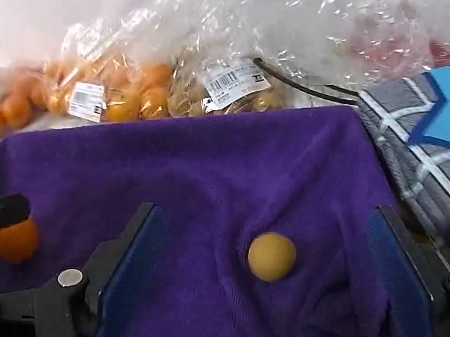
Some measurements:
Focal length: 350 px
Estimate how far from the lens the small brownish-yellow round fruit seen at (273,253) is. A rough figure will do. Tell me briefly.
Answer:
0.18 m, roughly.
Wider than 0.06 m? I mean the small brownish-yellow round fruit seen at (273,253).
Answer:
no
